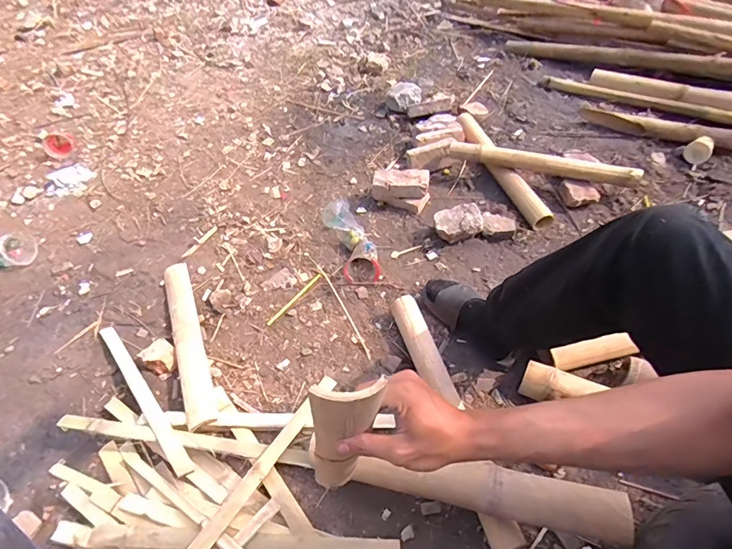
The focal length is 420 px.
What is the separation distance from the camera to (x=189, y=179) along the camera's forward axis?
4.864ft

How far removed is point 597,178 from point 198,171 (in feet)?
4.393

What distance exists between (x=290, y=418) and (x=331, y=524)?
0.213 m

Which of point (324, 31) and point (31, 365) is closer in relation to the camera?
point (31, 365)

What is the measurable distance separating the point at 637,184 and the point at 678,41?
1.158 metres

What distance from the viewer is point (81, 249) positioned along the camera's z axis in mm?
1298

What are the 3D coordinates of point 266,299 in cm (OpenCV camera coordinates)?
(-26.4, 6.5, 111.5)

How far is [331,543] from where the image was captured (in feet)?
2.416

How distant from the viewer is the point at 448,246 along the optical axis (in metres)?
1.194

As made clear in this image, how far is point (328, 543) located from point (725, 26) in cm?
265.8

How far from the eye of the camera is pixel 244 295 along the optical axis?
1132 millimetres

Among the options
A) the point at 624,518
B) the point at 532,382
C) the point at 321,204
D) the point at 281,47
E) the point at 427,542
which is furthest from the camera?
the point at 281,47

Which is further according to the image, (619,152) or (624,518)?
(619,152)

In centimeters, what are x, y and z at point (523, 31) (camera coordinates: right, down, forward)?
(79.9, -123.3, 213.1)

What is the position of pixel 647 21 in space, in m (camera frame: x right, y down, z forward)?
(1.367, -1.228, 2.044)

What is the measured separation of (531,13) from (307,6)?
125.3cm

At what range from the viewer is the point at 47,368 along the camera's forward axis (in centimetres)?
104.6

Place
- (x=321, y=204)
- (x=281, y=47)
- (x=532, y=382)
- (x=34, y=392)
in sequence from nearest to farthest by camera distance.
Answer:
(x=532, y=382) → (x=34, y=392) → (x=321, y=204) → (x=281, y=47)

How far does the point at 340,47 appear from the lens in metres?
2.064

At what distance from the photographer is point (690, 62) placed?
72.89 inches

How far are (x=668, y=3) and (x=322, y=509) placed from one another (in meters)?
2.788

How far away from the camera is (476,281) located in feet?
3.697

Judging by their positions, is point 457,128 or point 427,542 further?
point 457,128
